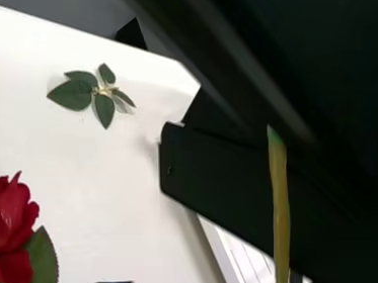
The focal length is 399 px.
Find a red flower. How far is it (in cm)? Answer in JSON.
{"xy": [4, 230], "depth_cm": 29.5}
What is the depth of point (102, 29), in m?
2.356
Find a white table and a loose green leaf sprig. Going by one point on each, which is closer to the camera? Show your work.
White table: pixel (113, 197), depth ≈ 50.3 cm
Loose green leaf sprig: pixel (91, 91), depth ≈ 57.3 cm
Depths: 50.3 < 57.3
Answer: white table
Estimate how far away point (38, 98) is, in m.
0.483
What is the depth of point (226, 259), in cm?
57.3
